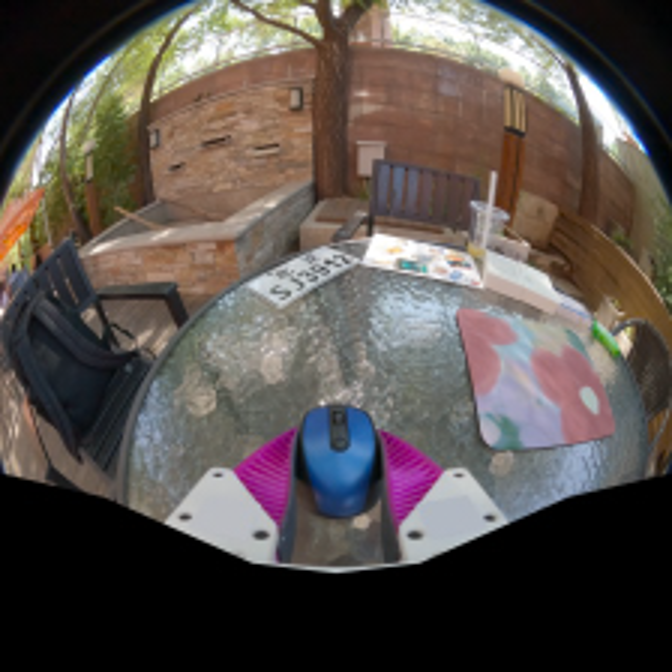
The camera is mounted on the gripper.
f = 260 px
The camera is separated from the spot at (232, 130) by 2248 millimetres.
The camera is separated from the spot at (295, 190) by 2177 millimetres.
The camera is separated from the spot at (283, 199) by 1910 millimetres.
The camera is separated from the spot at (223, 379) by 240 millimetres.
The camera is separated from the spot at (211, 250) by 1413 millimetres.
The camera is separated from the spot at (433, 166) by 2518 millimetres.
